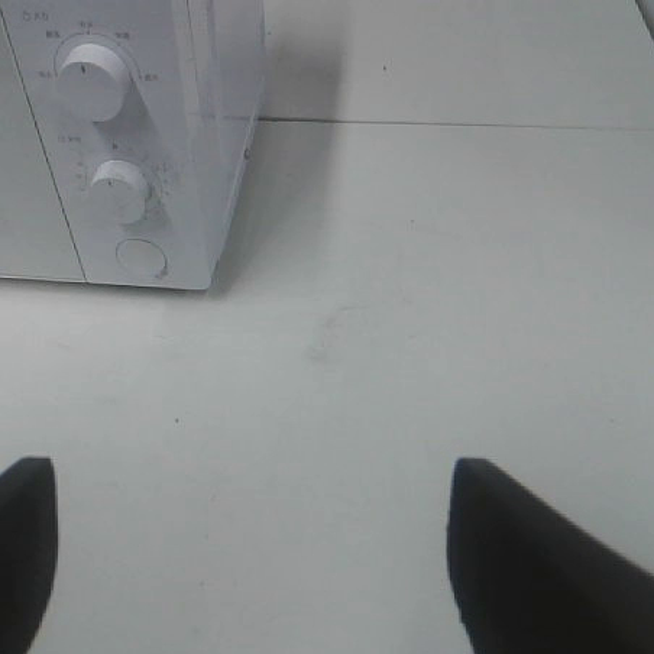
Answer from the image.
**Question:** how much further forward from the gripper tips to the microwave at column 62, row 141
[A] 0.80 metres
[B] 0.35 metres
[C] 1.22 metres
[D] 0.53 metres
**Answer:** [B] 0.35 metres

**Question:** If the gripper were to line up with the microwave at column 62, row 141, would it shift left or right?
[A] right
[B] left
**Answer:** [B] left

